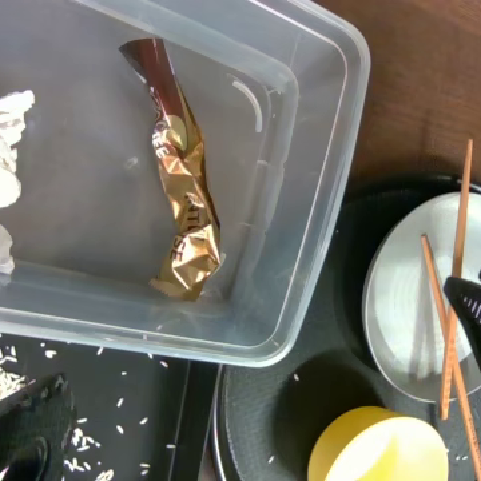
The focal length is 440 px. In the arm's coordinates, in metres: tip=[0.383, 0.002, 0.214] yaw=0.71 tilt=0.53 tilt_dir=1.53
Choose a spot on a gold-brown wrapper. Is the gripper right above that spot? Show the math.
Gold-brown wrapper: pixel (194, 261)
Spot straight below the gripper: (171, 271)
Offset right in the picture ≈ 0.014 m
Offset up in the picture ≈ 0.007 m
Picture right, in the arm's axes = (cos(yaw), sin(yaw)) = (cos(0.71), sin(0.71)) = (0.758, 0.652)
Picture up, in the arm's axes = (-sin(yaw), cos(yaw)) = (-0.652, 0.758)
Move = offset right × picture right + offset up × picture up = 0.014 × (0.758, 0.652) + 0.007 × (-0.652, 0.758) = (0.006, 0.014) m
New position = tip + move = (0.383, 0.002) + (0.006, 0.014) = (0.389, 0.016) m
Length of the move = √(0.006² + 0.014²) = 0.015 m
Lined up (within 0.02 m)? 0.015 < 0.02, so yes
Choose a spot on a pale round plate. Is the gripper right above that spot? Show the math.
Pale round plate: pixel (408, 345)
Spot straight below the gripper: (171, 271)
Offset right in the picture ≈ 0.207 m
Offset up in the picture ≈ -0.079 m
Picture right, in the arm's axes = (cos(yaw), sin(yaw)) = (cos(0.71), sin(0.71)) = (0.758, 0.652)
Picture up, in the arm's axes = (-sin(yaw), cos(yaw)) = (-0.652, 0.758)
Move = offset right × picture right + offset up × picture up = 0.207 × (0.758, 0.652) + (-0.079) × (-0.652, 0.758) = (0.208, 0.075) m
New position = tip + move = (0.383, 0.002) + (0.208, 0.075) = (0.591, 0.077) m
Length of the move = √(0.208² + 0.075²) = 0.221 m
Lined up (within 0.02 m)? 0.221 ≥ 0.02, so no
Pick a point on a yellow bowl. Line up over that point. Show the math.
Yellow bowl: pixel (408, 442)
Spot straight below the gripper: (171, 271)
Offset right in the picture ≈ 0.196 m
Offset up in the picture ≈ -0.158 m
Picture right, in the arm's axes = (cos(yaw), sin(yaw)) = (cos(0.71), sin(0.71)) = (0.758, 0.652)
Picture up, in the arm's axes = (-sin(yaw), cos(yaw)) = (-0.652, 0.758)
Move = offset right × picture right + offset up × picture up = 0.196 × (0.758, 0.652) + (-0.158) × (-0.652, 0.758) = (0.252, 0.008) m
New position = tip + move = (0.383, 0.002) + (0.252, 0.008) = (0.635, 0.010) m
Length of the move = √(0.252² + 0.008²) = 0.252 m
Lined up to begin with (within 0.02 m)? 0.252 ≥ 0.02, so no
